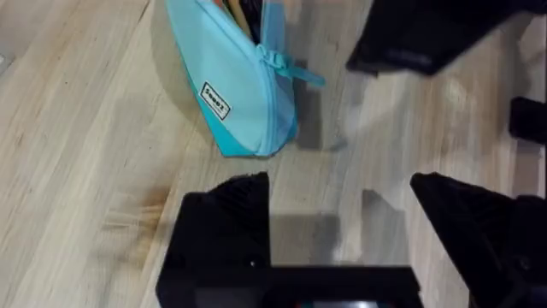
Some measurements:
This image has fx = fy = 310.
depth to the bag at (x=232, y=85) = 24.8 cm.
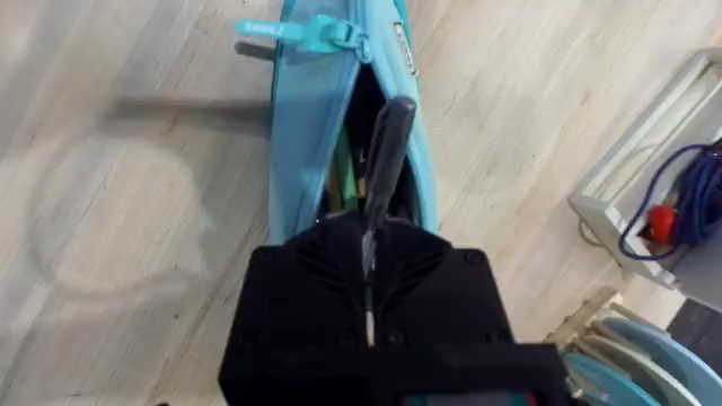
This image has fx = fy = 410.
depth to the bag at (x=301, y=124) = 22.9 cm.
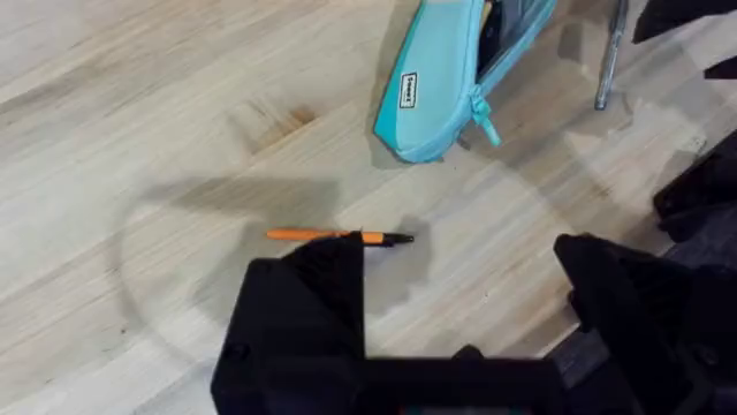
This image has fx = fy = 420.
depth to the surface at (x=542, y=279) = 48.3 cm.
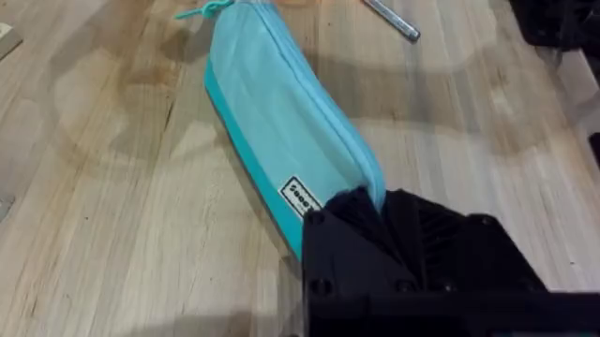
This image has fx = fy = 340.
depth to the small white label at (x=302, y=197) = 22.1 cm.
